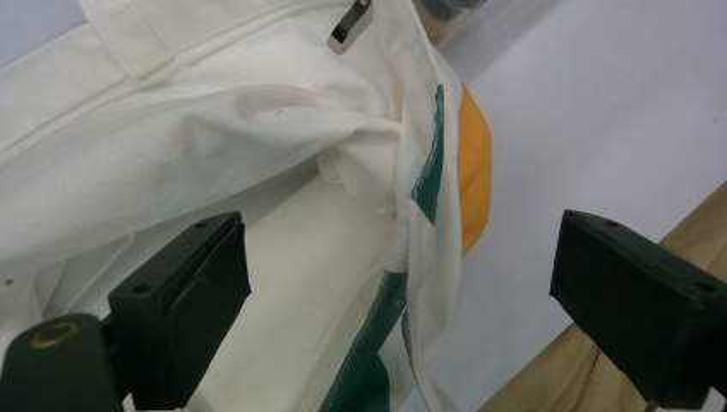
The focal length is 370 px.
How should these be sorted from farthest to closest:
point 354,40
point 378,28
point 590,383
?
point 590,383 > point 354,40 > point 378,28

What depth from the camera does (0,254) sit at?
0.415ft

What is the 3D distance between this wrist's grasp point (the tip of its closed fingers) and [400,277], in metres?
0.016

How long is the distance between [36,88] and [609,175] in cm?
32.7

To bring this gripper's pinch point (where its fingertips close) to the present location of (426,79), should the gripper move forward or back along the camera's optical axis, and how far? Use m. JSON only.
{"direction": "forward", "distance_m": 0.019}

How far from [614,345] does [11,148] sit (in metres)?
0.256

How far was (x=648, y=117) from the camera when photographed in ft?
0.809

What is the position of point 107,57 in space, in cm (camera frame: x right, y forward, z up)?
(-12.3, 17.7, 7.1)

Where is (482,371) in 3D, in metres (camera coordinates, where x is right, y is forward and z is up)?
(0.076, 0.238, -0.106)

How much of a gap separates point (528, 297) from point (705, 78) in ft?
0.630

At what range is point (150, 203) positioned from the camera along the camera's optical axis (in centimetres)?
14.0

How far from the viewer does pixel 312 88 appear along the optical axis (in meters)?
0.166

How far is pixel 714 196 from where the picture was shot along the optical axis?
1.020 feet

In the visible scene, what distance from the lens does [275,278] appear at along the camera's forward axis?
22.2 centimetres

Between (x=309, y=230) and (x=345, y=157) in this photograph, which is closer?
(x=345, y=157)

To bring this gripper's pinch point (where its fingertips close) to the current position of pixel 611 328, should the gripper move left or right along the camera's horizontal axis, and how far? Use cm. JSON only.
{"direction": "right", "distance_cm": 4.3}

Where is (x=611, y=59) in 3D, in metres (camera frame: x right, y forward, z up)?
(0.163, 0.243, 0.097)

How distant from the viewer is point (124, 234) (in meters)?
0.150

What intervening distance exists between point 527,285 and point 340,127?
0.170 m

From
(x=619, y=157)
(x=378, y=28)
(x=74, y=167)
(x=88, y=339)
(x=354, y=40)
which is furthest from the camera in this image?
(x=619, y=157)

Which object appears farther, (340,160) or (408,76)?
(340,160)

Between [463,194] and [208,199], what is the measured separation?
0.387ft

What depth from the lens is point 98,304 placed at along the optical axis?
0.212 meters

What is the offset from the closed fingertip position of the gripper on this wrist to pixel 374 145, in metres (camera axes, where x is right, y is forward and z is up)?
(-0.005, 0.044, 0.033)

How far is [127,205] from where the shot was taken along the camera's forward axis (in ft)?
0.445

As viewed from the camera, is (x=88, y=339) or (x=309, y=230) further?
(x=309, y=230)

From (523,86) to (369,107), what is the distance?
0.125m
